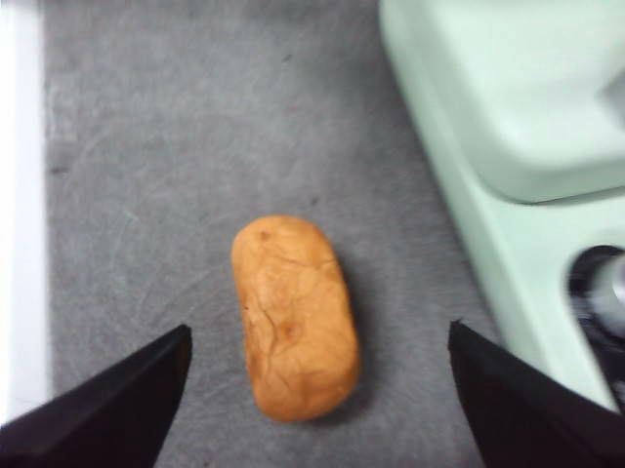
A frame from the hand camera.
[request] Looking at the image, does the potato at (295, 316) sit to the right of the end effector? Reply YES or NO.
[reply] NO.
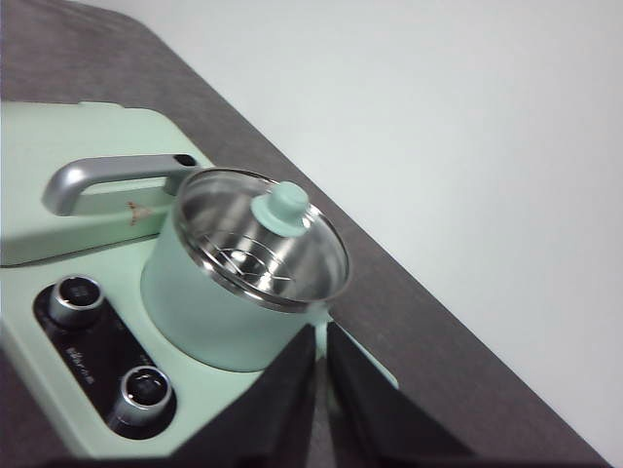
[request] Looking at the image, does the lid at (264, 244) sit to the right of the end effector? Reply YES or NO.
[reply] NO.
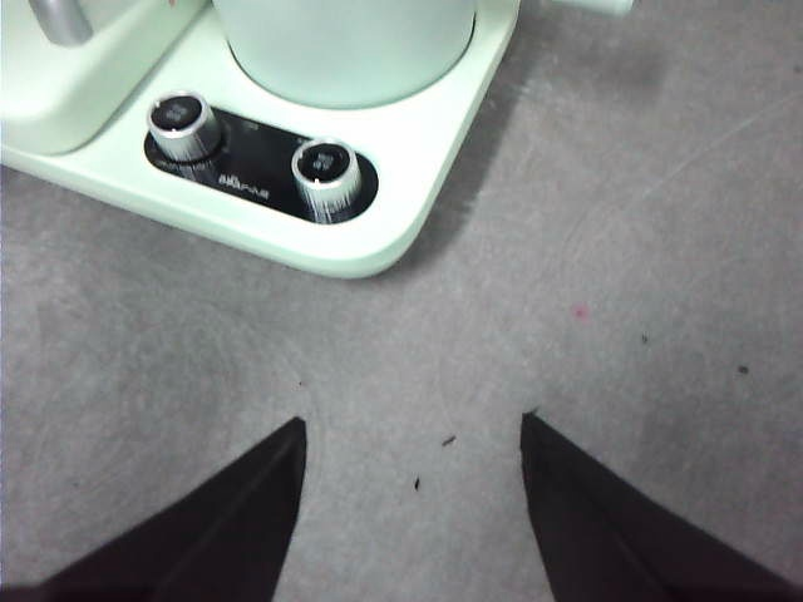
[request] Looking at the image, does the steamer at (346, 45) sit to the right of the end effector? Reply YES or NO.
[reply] NO.
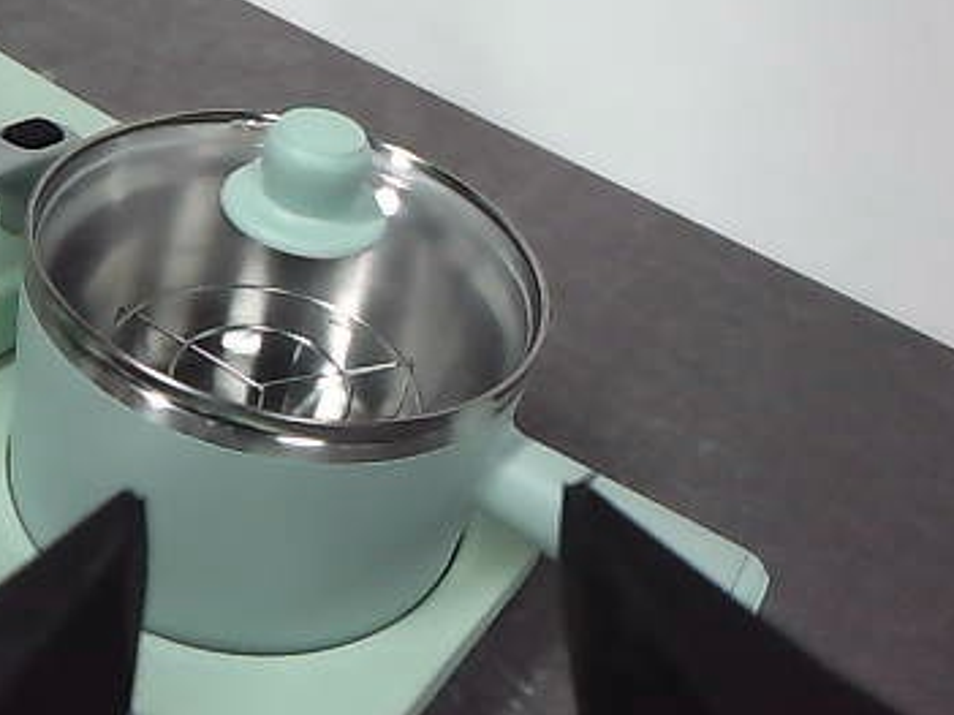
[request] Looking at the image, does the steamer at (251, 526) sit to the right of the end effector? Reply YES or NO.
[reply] NO.
